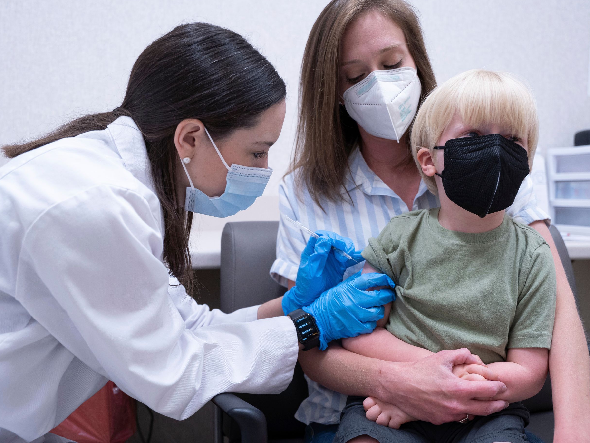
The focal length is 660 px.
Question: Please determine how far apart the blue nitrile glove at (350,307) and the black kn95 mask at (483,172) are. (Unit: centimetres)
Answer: approx. 24 cm

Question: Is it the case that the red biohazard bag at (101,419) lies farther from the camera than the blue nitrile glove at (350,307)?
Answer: yes

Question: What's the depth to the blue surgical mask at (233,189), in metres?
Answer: approx. 0.91 m

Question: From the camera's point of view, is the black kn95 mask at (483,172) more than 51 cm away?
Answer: yes

